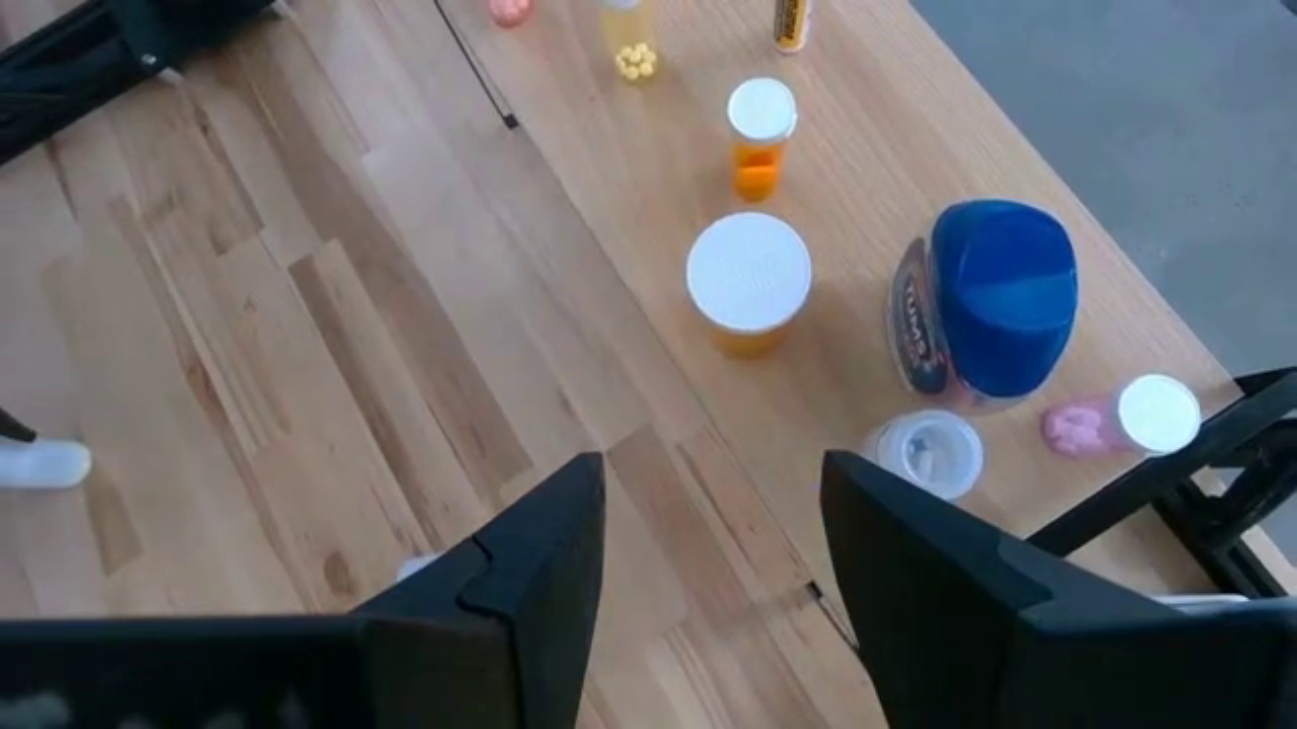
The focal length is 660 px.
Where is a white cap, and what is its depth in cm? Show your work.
Location: (750, 256)
Edges: (705, 316), (793, 229)
Apparent size = √((793 − 705)² + (316 − 229)²) = 124 px
True size ≈ 4.6 cm
Distance from the camera = focal length × true size / apparent size = 660 × 4.6 / 124 = 24.5 cm
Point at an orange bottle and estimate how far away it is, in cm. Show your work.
Location: (763, 104)
Edges: (732, 141), (789, 136)
Apparent size = √((789 − 732)² + (141 − 136)²) = 57 px
True size ≈ 2.2 cm
Distance from the camera = focal length × true size / apparent size = 660 × 2.2 / 57 = 25.5 cm
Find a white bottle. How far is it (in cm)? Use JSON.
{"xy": [47, 464], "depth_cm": 44.5}
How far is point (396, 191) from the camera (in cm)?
49.5
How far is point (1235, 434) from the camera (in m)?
0.25
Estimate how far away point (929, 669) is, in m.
0.07
